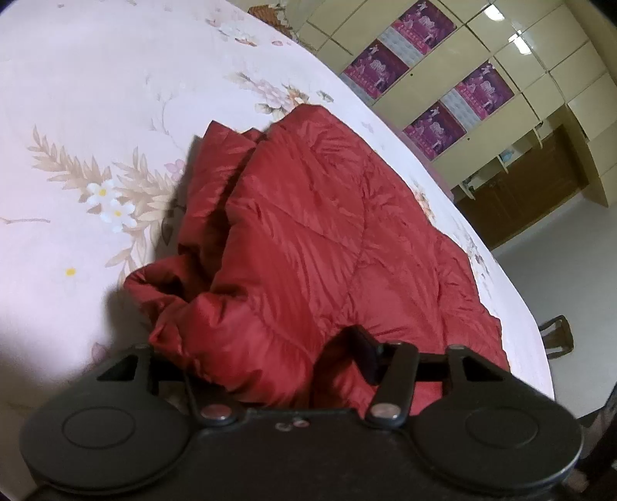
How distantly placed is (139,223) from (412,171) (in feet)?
1.959

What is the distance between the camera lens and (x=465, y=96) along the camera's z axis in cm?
179.6

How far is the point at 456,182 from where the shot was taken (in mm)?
2300

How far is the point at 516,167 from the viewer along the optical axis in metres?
2.291

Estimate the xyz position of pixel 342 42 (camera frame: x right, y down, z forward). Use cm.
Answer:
(31.1, -182.3, 183.8)

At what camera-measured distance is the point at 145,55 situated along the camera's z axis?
0.749 feet

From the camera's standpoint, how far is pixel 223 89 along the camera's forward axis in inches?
11.34

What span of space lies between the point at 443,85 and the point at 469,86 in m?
0.232

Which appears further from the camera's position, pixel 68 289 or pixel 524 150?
pixel 524 150

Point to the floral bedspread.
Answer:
(77,116)

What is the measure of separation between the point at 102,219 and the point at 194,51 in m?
0.318

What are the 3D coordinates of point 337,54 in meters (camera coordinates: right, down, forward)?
(0.275, -1.736, 1.924)

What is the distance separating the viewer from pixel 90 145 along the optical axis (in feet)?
0.472

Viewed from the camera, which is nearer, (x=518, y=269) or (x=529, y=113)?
(x=529, y=113)

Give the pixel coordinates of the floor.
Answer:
[559, 251]

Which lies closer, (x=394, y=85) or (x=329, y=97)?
(x=329, y=97)

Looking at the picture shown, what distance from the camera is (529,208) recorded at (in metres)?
2.486

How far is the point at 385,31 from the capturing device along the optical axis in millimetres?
1671

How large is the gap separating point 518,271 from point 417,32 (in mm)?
2606
